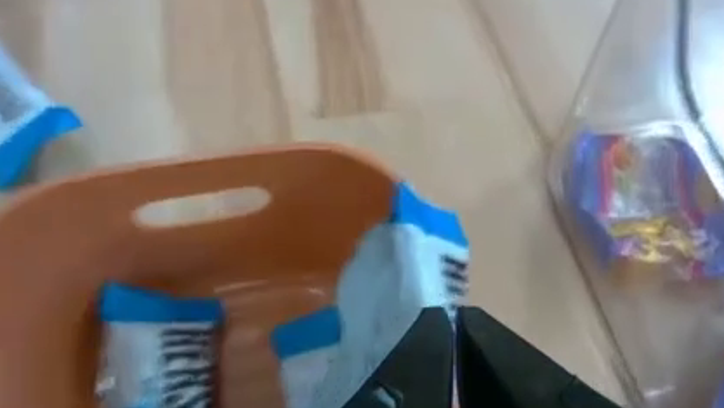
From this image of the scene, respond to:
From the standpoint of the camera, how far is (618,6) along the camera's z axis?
11.10 inches

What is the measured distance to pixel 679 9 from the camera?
11.27 inches

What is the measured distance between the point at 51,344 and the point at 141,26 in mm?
143

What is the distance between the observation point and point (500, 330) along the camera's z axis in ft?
0.29

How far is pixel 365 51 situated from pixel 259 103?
53mm

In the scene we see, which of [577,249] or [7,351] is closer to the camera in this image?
[7,351]

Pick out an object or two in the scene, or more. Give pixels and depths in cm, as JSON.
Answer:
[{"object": "tilted bar", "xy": [405, 271], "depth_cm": 12.9}]

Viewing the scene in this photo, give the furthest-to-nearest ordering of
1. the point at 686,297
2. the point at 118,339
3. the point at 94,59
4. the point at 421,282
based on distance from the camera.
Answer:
the point at 94,59
the point at 686,297
the point at 118,339
the point at 421,282

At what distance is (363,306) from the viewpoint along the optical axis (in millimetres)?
135

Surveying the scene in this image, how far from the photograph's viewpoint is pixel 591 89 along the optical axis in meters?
0.25

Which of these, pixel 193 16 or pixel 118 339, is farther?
pixel 193 16

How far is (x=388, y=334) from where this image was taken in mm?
127

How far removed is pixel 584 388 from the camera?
2.74 inches

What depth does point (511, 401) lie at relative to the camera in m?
0.07

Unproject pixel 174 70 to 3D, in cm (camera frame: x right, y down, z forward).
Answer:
(-7.3, -5.2, 23.2)

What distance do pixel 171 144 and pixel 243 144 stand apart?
0.084 ft

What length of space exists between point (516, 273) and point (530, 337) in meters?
0.02

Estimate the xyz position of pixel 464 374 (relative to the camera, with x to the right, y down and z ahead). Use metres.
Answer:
(0.017, 0.028, 0.089)
